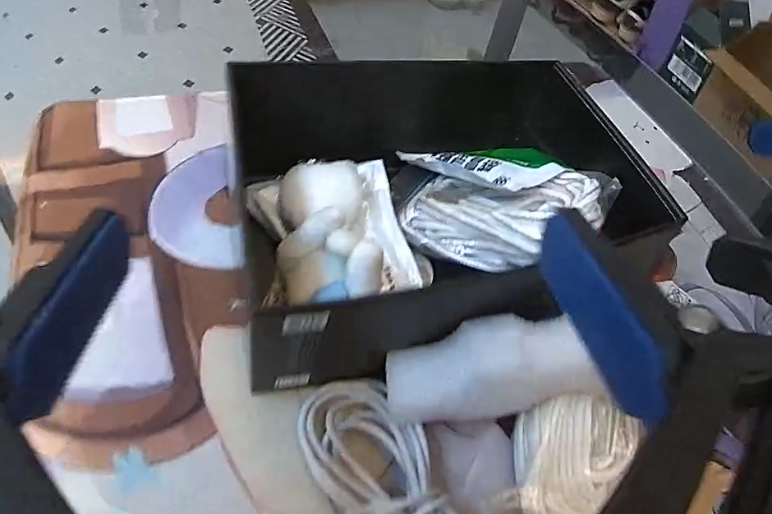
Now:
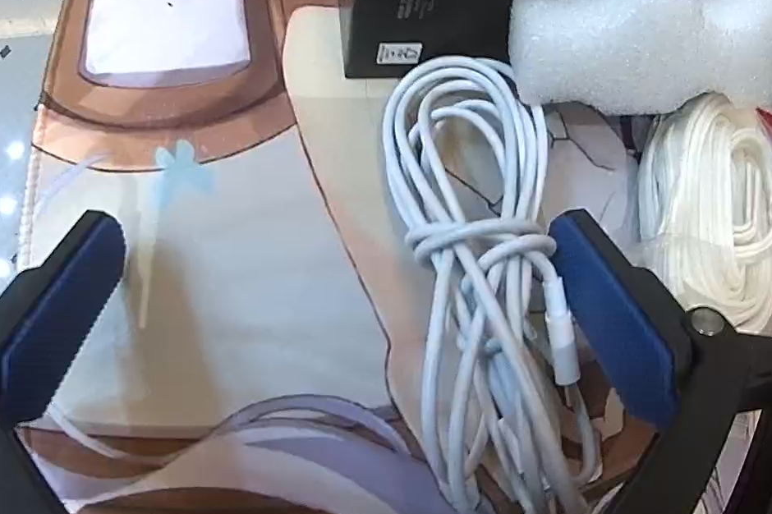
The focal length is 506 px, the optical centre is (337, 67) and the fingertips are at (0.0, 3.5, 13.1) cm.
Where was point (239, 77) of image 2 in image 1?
[168, 394]
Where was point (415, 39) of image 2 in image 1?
[304, 373]
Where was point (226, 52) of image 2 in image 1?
[153, 371]
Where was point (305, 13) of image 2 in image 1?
[215, 333]
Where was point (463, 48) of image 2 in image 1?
[347, 370]
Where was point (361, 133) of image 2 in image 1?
[269, 436]
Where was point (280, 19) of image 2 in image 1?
[194, 340]
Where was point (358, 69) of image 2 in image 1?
[261, 390]
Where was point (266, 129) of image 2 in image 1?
[195, 437]
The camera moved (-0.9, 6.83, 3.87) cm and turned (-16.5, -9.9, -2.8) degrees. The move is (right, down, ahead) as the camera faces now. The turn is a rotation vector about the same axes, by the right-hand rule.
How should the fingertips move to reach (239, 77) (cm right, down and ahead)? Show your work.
Match in image 1: (168, 394)
Lens distortion: too large to triangulate
Depth by eye: about 15.4 cm
Right of the camera = (x - centre x) * depth / focal length = (239 - 337) * 15.4 / 506 = -3.0 cm
Down from the camera = (y - centre y) * depth / focal length = (77 - 67) * 15.4 / 506 = 0.3 cm
Offset = (right, down, depth) - fingertips = (-3.0, 0.3, 15.4) - (0.0, 3.5, 13.1) = (-3.0, -3.2, 2.3) cm
If I closed now, would that point be between the fingertips? no
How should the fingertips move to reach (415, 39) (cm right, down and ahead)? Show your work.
Match in image 1: (304, 373)
Lens distortion: too large to triangulate
Depth by eye: about 14.2 cm
Right of the camera = (x - centre x) * depth / focal length = (415 - 337) * 14.2 / 506 = 2.2 cm
Down from the camera = (y - centre y) * depth / focal length = (39 - 67) * 14.2 / 506 = -0.8 cm
Offset = (right, down, depth) - fingertips = (2.2, -0.8, 14.2) - (0.0, 3.5, 13.1) = (2.2, -4.3, 1.1) cm
If I closed now, would that point be between the fingertips? no
